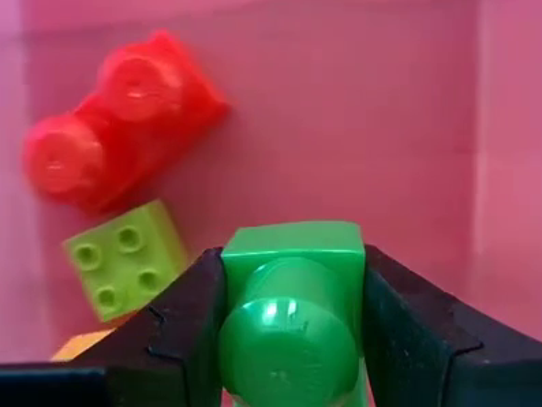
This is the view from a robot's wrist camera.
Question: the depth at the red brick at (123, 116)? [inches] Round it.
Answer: 5

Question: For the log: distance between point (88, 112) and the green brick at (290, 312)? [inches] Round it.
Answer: 4

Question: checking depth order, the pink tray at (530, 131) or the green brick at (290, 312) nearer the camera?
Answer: green brick

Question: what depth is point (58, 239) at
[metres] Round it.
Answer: 0.17

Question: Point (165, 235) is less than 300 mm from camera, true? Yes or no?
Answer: Yes

